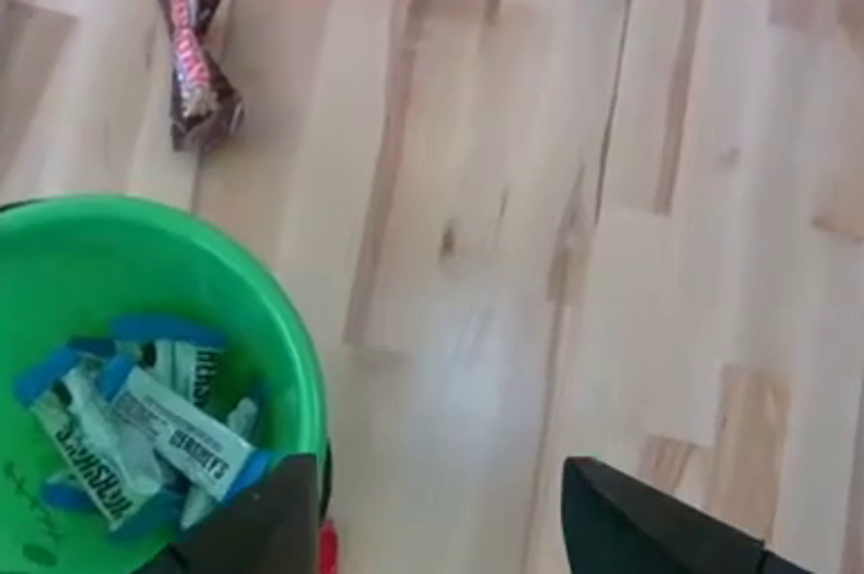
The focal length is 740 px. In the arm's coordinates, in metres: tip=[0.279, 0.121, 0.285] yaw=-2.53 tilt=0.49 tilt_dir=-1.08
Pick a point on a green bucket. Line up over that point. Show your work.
Green bucket: pixel (26, 274)
Going straight down, the gripper lands at: (365, 469)
Offset right in the picture ≈ -0.139 m
Offset up in the picture ≈ 0.078 m
Picture right, in the arm's axes = (cos(yaw), sin(yaw)) = (cos(-2.53), sin(-2.53)) = (-0.819, -0.574)
Picture up, in the arm's axes = (-sin(yaw), cos(yaw)) = (0.574, -0.819)
Move = offset right * picture right + offset up * picture up = -0.139 * (-0.819, -0.574) + 0.078 * (0.574, -0.819) = (0.159, 0.016) m
New position = tip + move = (0.279, 0.121) + (0.159, 0.016) = (0.438, 0.137) m
Length of the move = sqrt(0.159^2 + 0.016^2) = 0.160 m
Lined up to begin with (within 0.02 m)? 0.160 >= 0.02, so no
